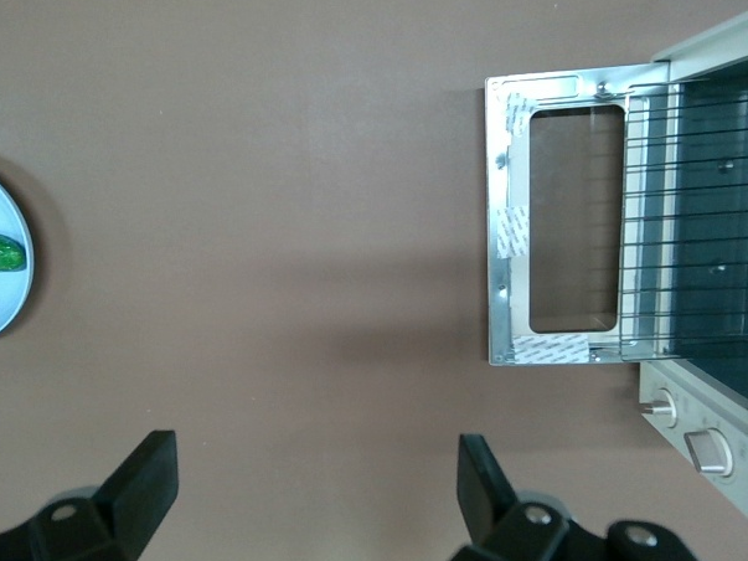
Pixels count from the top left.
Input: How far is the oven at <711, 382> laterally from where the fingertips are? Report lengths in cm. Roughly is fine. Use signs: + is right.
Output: +30
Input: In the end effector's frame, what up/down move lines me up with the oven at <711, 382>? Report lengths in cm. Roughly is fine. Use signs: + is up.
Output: -7
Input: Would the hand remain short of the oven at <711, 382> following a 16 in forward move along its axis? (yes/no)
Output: no
